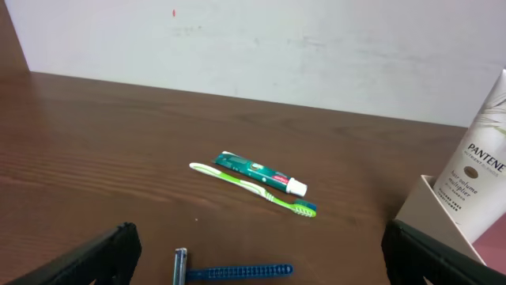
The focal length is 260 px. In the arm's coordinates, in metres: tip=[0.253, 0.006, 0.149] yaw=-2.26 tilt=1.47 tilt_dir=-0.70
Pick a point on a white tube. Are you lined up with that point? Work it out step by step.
White tube: at (470, 186)
Going straight down, the gripper lands: below the image
Offset right in the image ≈ 0.209 m
Offset up in the image ≈ 0.117 m
Image right, in the arm's axes = (cos(yaw), sin(yaw)) = (cos(-2.26), sin(-2.26)) = (-0.636, -0.772)
Image up, in the arm's axes = (-sin(yaw), cos(yaw)) = (0.772, -0.636)
Move = offset right × image right + offset up × image up = 0.209 × (-0.636, -0.772) + 0.117 × (0.772, -0.636) = (-0.043, -0.236) m
Goal = tip + move = (0.253, 0.006) + (-0.043, -0.236) = (0.210, -0.230) m
Distance to move = √((-0.043)² + (-0.236)²) = 0.240 m
Lined up (within 0.02 m)? 0.240 ≥ 0.02, so no
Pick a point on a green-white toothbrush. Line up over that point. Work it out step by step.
Green-white toothbrush: at (303, 208)
Going straight down, the gripper lands: below the image
Offset right in the image ≈ 0.082 m
Offset up in the image ≈ 0.168 m
Image right, in the arm's axes = (cos(yaw), sin(yaw)) = (cos(-2.26), sin(-2.26)) = (-0.636, -0.772)
Image up, in the arm's axes = (-sin(yaw), cos(yaw)) = (0.772, -0.636)
Move = offset right × image right + offset up × image up = 0.082 × (-0.636, -0.772) + 0.168 × (0.772, -0.636) = (0.078, -0.170) m
Goal = tip + move = (0.253, 0.006) + (0.078, -0.170) = (0.331, -0.164) m
Distance to move = √(0.078² + (-0.170)²) = 0.187 m
Already lined up (within 0.02 m)? 0.187 ≥ 0.02, so no
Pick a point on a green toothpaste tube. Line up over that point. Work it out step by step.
Green toothpaste tube: at (269, 176)
Going straight down, the gripper lands: below the image
Offset right in the image ≈ 0.040 m
Offset up in the image ≈ 0.212 m
Image right, in the arm's axes = (cos(yaw), sin(yaw)) = (cos(-2.26), sin(-2.26)) = (-0.636, -0.772)
Image up, in the arm's axes = (-sin(yaw), cos(yaw)) = (0.772, -0.636)
Move = offset right × image right + offset up × image up = 0.040 × (-0.636, -0.772) + 0.212 × (0.772, -0.636) = (0.138, -0.166) m
Goal = tip + move = (0.253, 0.006) + (0.138, -0.166) = (0.391, -0.160) m
Distance to move = √(0.138² + (-0.166)²) = 0.216 m
Already lined up (within 0.02 m)? 0.216 ≥ 0.02, so no
